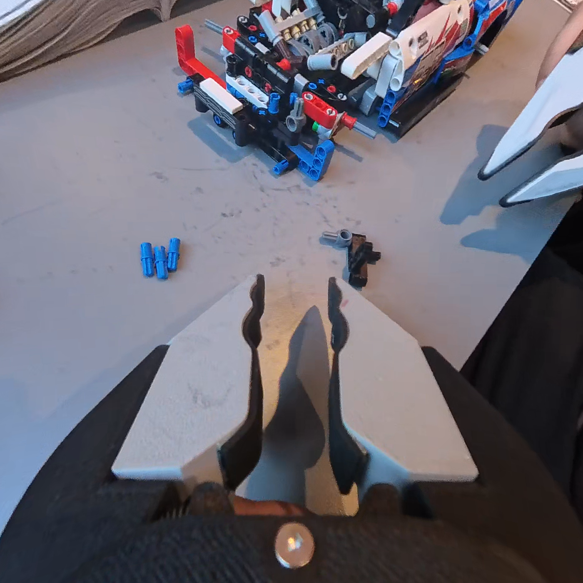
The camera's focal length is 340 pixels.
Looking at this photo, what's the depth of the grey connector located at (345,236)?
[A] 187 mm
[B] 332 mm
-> A
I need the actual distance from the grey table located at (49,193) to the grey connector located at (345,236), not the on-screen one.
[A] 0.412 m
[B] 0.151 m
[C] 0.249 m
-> B
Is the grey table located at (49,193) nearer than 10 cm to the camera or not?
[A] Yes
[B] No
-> B
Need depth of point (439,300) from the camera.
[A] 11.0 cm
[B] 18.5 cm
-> B
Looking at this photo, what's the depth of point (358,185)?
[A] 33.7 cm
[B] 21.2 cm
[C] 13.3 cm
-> B
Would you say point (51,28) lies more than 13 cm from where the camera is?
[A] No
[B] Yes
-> B
